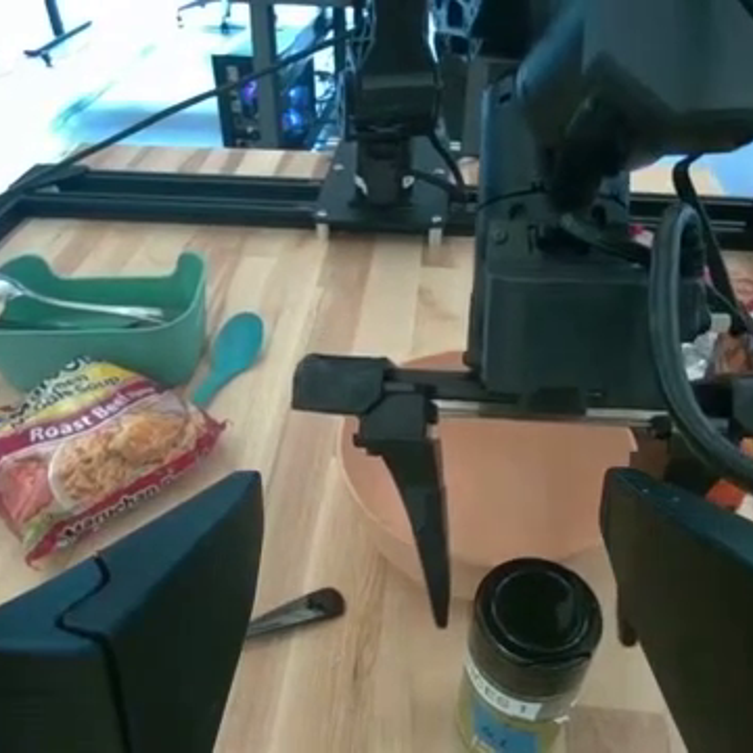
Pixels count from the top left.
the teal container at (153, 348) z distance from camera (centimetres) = 45.0
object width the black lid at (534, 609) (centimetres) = 4.2
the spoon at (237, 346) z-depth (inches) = 20.0
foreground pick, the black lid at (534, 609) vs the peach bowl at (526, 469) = black lid
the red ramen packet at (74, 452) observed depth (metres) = 0.369
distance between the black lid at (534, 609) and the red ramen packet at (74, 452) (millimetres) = 262
